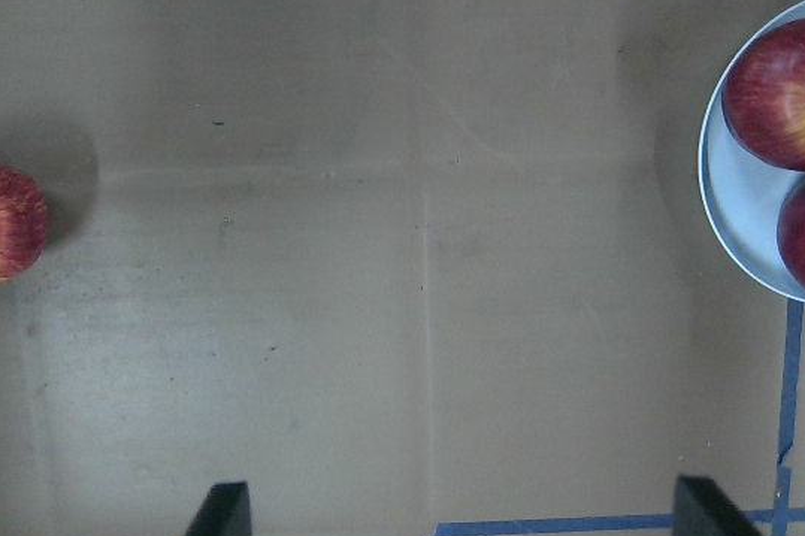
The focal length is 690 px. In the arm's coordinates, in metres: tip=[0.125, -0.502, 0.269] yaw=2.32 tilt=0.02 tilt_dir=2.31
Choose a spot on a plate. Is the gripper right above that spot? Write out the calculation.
Plate: at (747, 190)
Spot straight below the gripper: (420, 296)
Error right in the picture ≈ 0.198 m
Error up in the picture ≈ 0.062 m
Picture right, in the arm's axes = (cos(yaw), sin(yaw)) = (cos(2.32), sin(2.32)) = (-0.681, 0.732)
Picture up, in the arm's axes = (-sin(yaw), cos(yaw)) = (-0.732, -0.681)
Move = error right · picture right + error up · picture up = 0.198 · (-0.681, 0.732) + 0.062 · (-0.732, -0.681) = (-0.180, 0.103) m
New position = tip + move = (0.125, -0.502) + (-0.180, 0.103) = (-0.055, -0.399) m
Distance to move = √((-0.180)² + 0.103²) = 0.207 m
Lined up (within 0.02 m)? 0.207 ≥ 0.02, so no
